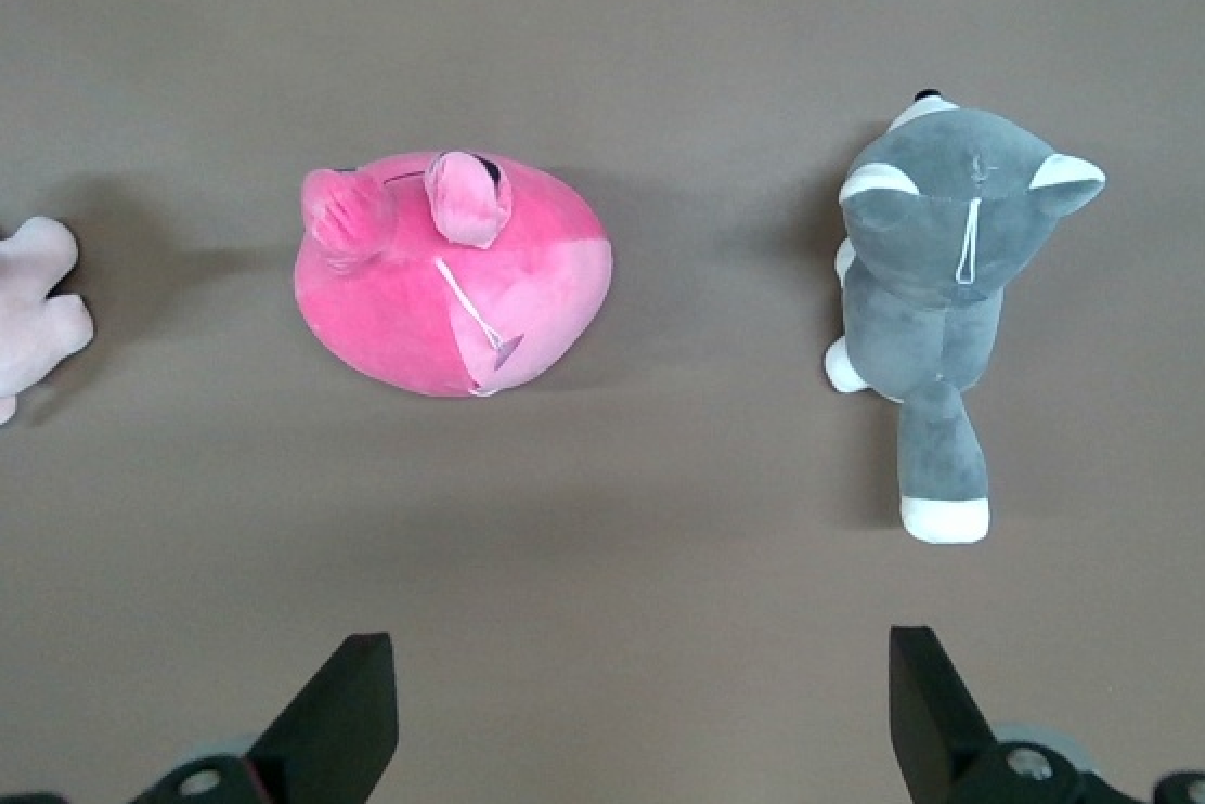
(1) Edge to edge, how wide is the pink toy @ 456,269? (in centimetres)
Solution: Roughly 18.5 centimeters
